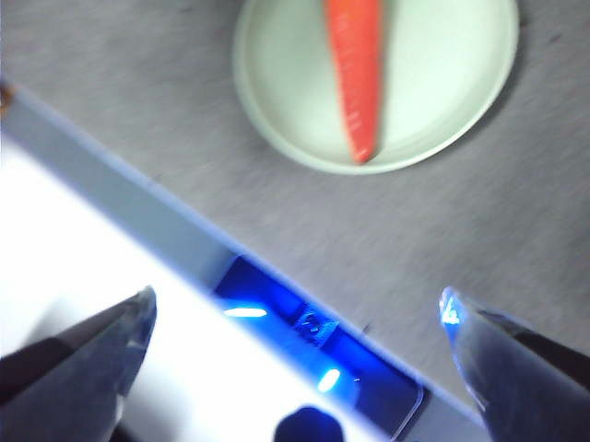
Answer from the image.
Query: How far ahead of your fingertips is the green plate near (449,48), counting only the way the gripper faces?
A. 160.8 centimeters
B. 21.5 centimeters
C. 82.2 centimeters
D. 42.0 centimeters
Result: B. 21.5 centimeters
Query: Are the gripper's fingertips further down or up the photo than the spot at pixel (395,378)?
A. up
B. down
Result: A. up
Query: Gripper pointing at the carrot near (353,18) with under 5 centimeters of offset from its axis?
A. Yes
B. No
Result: B. No
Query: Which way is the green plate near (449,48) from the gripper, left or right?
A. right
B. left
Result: A. right
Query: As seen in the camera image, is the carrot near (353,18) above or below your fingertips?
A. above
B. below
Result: A. above
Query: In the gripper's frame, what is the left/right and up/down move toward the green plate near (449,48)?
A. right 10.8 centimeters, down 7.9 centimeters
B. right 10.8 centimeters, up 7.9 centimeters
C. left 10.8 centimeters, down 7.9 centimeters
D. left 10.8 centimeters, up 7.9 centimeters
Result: B. right 10.8 centimeters, up 7.9 centimeters
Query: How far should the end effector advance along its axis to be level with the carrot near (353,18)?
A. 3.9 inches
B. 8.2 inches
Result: B. 8.2 inches
